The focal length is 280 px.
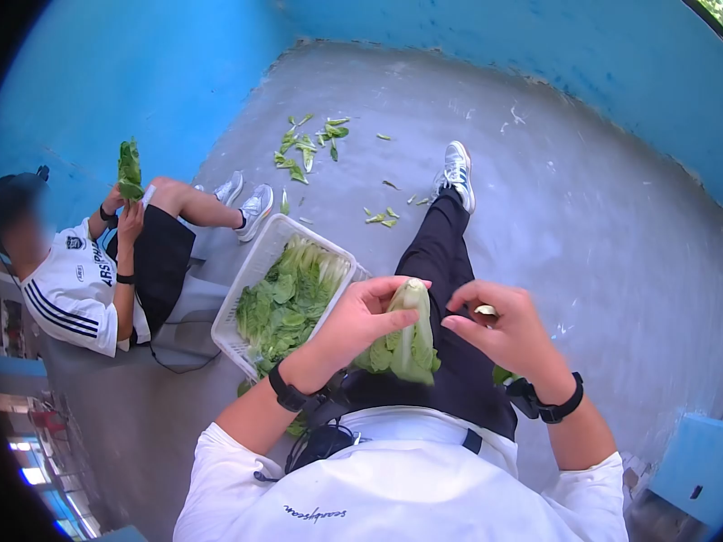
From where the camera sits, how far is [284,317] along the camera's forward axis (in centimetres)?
92.9

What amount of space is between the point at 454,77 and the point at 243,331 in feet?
5.467

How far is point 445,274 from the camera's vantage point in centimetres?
68.9

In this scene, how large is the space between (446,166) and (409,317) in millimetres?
800

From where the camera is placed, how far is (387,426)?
0.406 metres

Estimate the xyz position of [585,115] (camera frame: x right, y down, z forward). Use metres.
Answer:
(1.316, -0.927, 1.058)

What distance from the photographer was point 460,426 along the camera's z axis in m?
0.395

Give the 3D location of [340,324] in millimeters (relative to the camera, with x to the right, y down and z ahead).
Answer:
(-23, 59, 302)

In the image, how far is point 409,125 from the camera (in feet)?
3.999

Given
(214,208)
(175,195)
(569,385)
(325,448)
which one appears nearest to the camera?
(569,385)

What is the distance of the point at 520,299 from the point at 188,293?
40.31 inches

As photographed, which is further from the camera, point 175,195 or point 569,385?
point 175,195

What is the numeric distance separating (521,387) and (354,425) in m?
0.276

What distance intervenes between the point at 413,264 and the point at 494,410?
389 millimetres

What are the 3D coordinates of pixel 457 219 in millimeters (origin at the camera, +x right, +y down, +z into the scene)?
(308, -167, 853)

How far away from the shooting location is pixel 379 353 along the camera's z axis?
0.374 metres

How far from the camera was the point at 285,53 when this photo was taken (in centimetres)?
150.7

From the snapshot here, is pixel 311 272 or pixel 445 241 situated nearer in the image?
pixel 445 241

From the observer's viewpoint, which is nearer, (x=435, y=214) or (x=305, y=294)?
(x=435, y=214)

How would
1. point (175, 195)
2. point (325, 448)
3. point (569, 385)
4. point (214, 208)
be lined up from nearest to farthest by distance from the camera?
point (569, 385), point (325, 448), point (175, 195), point (214, 208)

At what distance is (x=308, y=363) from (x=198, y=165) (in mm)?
1686

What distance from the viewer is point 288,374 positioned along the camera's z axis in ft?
1.025

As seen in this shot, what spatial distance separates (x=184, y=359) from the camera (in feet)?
3.202
